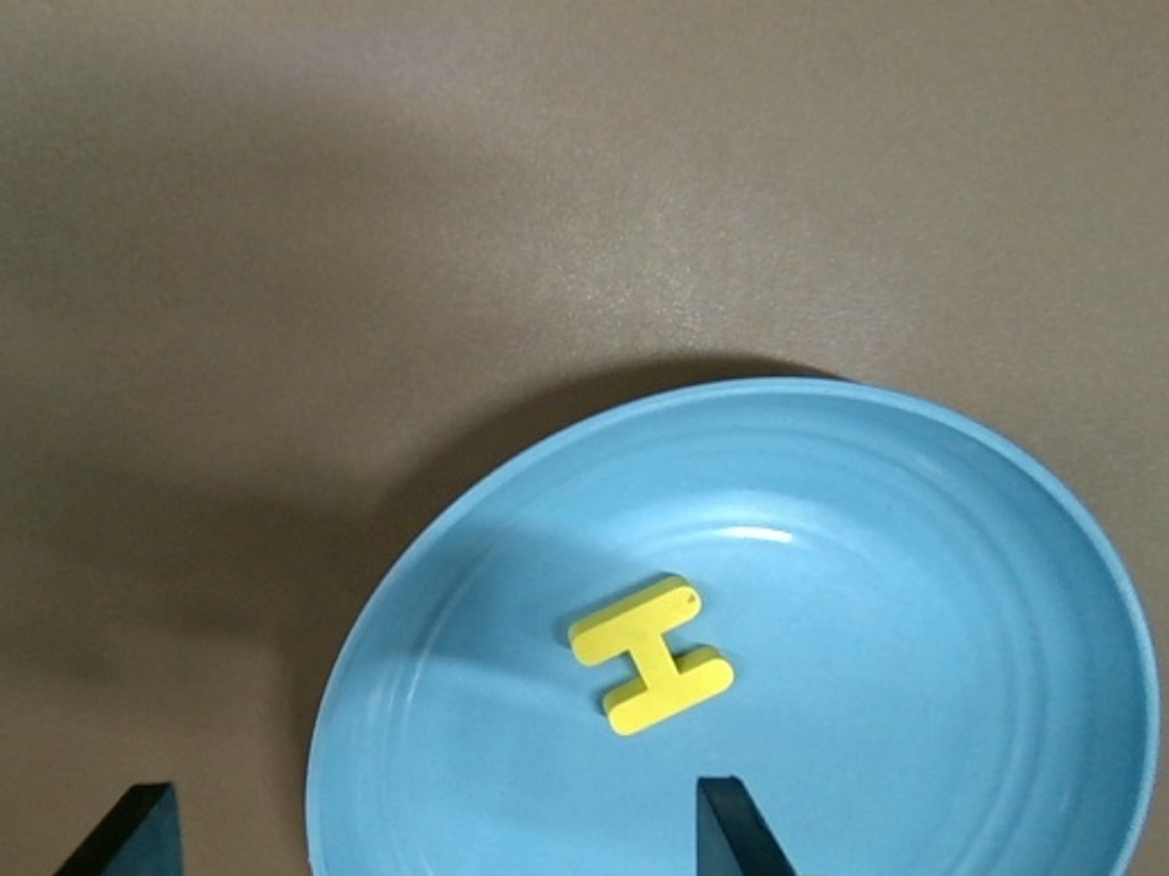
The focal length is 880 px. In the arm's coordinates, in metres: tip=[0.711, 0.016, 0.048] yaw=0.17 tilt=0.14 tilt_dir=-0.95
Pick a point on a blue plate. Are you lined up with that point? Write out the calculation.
Blue plate: at (938, 716)
Spot straight below the gripper: (437, 685)
Gap right in the image ≈ 0.125 m
Gap up in the image ≈ -0.017 m
Image right, in the arm's axes = (cos(yaw), sin(yaw)) = (cos(0.17), sin(0.17)) = (0.986, 0.169)
Image up, in the arm's axes = (-sin(yaw), cos(yaw)) = (-0.169, 0.986)
Move = gap right × image right + gap up × image up = 0.125 × (0.986, 0.169) + (-0.017) × (-0.169, 0.986) = (0.126, 0.004) m
Target = tip + move = (0.711, 0.016) + (0.126, 0.004) = (0.837, 0.020) m
Length of the move = √(0.126² + 0.004²) = 0.126 m
Lined up (within 0.02 m)? 0.126 ≥ 0.02, so no
